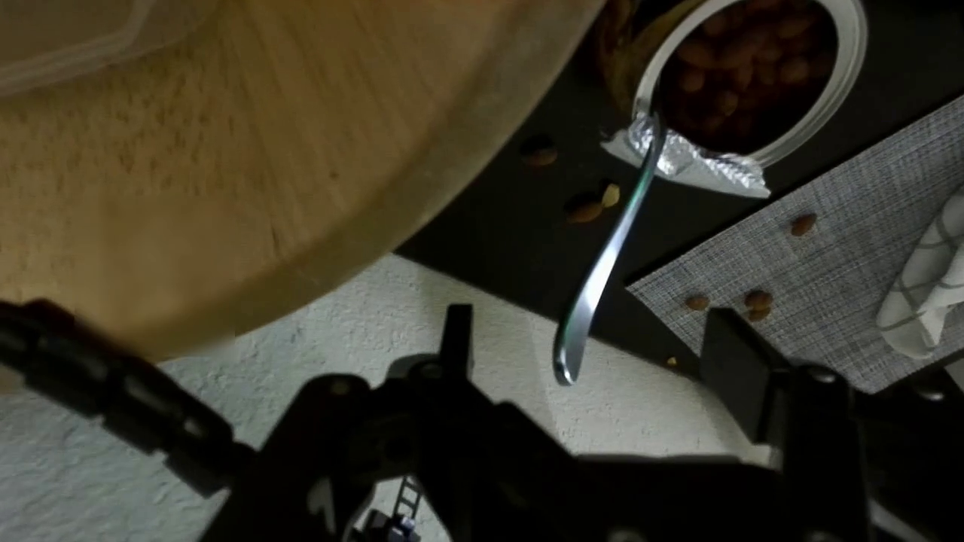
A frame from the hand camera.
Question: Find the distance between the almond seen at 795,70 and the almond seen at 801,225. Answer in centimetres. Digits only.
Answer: 16.5

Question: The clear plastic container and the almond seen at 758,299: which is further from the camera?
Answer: almond

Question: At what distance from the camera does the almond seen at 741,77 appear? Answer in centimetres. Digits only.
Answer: 21.8

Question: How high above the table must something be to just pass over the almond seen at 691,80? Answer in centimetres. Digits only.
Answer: 4.7

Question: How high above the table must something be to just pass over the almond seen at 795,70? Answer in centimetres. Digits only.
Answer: 5.5

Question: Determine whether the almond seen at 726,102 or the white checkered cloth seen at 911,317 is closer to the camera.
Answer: almond

